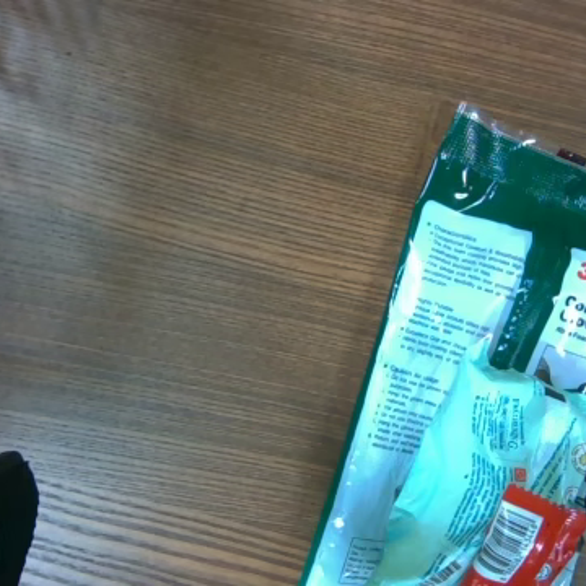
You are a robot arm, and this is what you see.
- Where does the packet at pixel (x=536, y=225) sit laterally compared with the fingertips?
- For the packet at pixel (x=536, y=225): 0.104 m right.
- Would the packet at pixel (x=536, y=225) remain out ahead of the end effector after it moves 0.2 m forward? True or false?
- False
